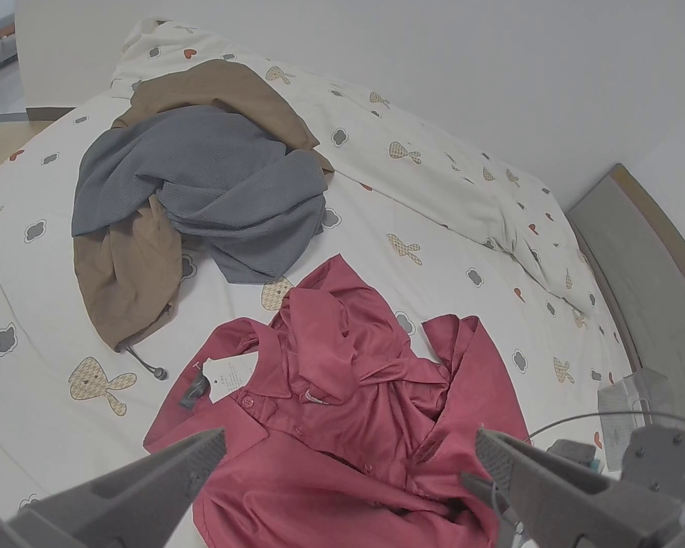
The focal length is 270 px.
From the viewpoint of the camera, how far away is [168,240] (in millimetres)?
273

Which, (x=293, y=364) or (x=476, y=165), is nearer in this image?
(x=293, y=364)

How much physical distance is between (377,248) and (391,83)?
2.355ft

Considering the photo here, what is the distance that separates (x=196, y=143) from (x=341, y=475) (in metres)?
0.396

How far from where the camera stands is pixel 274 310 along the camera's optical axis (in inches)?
13.33

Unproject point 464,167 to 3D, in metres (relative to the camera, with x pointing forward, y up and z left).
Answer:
(0.772, 0.343, -0.379)

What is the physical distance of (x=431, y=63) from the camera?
29.76 inches

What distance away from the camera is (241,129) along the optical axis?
318 mm

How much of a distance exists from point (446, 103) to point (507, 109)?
0.801 feet

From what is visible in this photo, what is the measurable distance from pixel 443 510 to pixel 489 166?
98.5cm

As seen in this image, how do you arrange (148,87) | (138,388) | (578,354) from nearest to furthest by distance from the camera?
1. (138,388)
2. (148,87)
3. (578,354)

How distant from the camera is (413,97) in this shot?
0.847 metres

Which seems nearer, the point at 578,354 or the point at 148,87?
the point at 148,87

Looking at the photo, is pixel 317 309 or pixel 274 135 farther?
pixel 274 135

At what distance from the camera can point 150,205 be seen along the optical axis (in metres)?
0.260

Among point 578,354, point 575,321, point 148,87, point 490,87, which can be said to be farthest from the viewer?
point 490,87

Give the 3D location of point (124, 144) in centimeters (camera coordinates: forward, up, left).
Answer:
(28.5, 18.4, 29.5)

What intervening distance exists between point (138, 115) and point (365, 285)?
41.0 cm

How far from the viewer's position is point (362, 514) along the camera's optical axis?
0.198 metres

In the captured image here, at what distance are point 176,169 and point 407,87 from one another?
88.3 centimetres

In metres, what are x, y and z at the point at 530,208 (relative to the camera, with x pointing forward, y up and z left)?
(0.848, 0.257, -0.684)

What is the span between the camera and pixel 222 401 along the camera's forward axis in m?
0.225

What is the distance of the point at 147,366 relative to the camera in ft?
0.795
